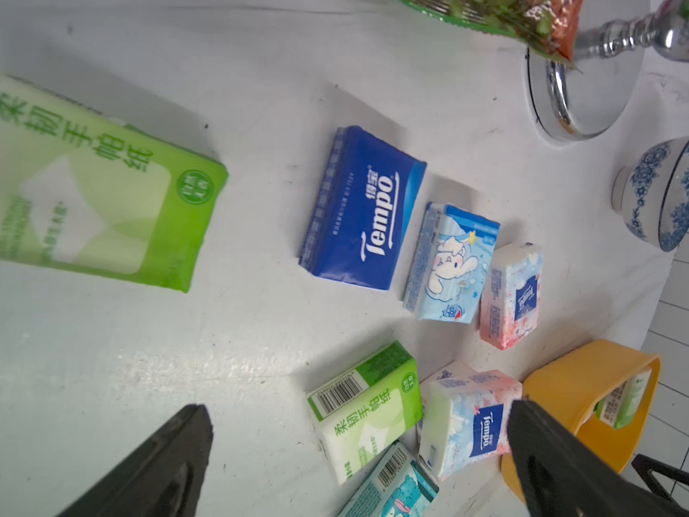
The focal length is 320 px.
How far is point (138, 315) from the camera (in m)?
0.146
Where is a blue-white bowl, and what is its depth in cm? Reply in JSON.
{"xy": [657, 191], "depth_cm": 31.1}
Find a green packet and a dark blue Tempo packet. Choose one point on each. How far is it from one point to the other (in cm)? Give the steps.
Green packet: pixel (53, 187), depth ≈ 10.0 cm
Dark blue Tempo packet: pixel (373, 177), depth ≈ 16.2 cm
Offset in the image plane ≈ 10.7 cm
Depth offset = 16.2 − 10.0 = 6.2 cm
Straight-line distance = √(offset in the image plane² + depth offset²) = √(10.7² + 6.2²) = 12.4 cm
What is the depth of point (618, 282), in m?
0.444
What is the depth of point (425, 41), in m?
0.194
